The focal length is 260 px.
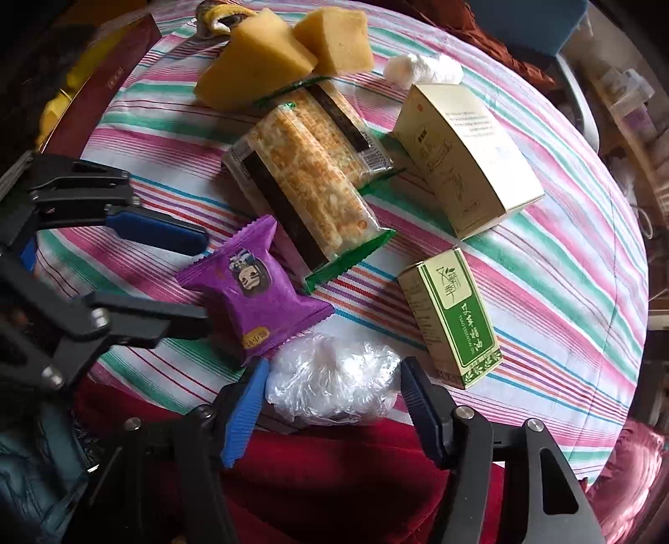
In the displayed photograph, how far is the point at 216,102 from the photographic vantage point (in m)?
0.137

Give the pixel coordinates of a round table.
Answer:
(577,260)

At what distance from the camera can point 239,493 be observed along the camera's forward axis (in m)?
0.092

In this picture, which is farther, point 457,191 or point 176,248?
point 457,191

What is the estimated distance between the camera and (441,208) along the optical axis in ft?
0.526

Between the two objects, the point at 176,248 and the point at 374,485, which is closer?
the point at 374,485

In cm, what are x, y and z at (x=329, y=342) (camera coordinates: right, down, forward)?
(-0.2, 2.3, 11.4)

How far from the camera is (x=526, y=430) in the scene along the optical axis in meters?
0.055

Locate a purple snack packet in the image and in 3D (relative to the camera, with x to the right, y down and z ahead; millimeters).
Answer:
[253,293], at (-35, 0, 110)

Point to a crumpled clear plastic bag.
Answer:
(335, 385)

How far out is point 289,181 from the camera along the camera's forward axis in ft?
0.401

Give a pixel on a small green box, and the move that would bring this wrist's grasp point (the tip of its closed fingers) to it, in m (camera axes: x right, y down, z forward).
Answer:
[454, 318], offset (0.061, -0.023, -0.008)

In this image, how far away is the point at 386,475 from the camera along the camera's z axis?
0.088 m

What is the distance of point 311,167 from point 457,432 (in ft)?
0.431

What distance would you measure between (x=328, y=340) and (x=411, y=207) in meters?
0.103

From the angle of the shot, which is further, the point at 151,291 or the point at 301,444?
the point at 151,291

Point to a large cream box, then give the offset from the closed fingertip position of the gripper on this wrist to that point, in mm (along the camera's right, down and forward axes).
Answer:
(464, 159), offset (74, -113, -10)

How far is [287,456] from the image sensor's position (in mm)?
100

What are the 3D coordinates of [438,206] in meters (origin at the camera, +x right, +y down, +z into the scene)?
(0.073, -0.060, 0.160)

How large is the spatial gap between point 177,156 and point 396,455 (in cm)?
23.4

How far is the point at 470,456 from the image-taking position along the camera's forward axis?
0.050 meters

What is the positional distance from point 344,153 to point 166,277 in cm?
13.4
